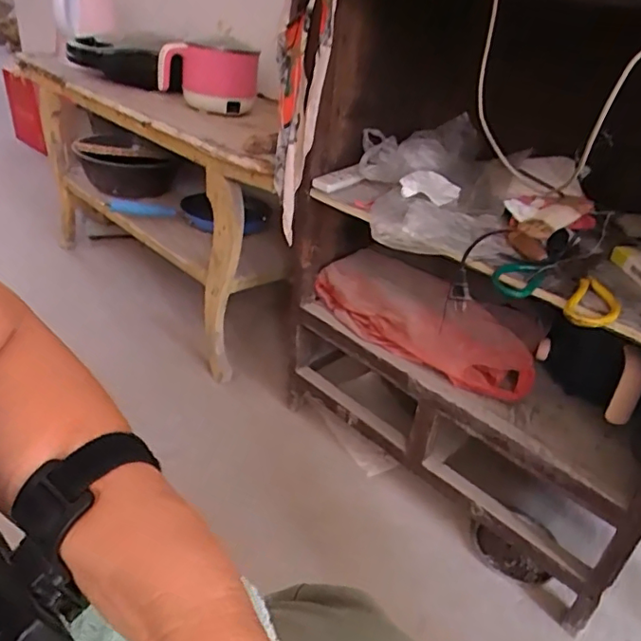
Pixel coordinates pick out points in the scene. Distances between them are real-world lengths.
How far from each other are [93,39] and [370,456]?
1.281m

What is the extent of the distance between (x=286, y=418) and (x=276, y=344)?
0.725ft

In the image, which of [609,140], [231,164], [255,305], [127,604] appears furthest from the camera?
[255,305]

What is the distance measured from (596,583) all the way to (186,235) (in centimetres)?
104.7

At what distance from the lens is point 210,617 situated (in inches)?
7.81

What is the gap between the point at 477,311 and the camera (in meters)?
0.871

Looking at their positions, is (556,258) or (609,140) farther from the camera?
(609,140)

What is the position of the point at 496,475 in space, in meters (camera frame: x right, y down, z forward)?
(0.327, 0.288, 1.033)

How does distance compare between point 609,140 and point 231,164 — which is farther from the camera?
point 231,164

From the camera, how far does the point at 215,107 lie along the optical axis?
4.055 ft

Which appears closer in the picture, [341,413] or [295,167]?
[295,167]

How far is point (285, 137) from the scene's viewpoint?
33.48 inches

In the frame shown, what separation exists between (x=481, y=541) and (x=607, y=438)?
273mm

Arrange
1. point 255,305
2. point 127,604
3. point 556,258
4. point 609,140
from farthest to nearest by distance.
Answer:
1. point 255,305
2. point 609,140
3. point 556,258
4. point 127,604

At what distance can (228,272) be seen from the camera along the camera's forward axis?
107.8cm

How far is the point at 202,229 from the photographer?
132.2 centimetres

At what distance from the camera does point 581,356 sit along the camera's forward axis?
0.947 metres

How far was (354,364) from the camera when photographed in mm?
1279

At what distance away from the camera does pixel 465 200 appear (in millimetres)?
834

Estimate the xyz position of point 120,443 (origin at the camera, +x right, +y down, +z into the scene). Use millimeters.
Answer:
(-98, 60, 273)

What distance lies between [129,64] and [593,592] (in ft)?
4.540

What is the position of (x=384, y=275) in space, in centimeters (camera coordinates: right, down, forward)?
(11.3, -8.0, 98.3)

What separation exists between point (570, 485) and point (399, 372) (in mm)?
283
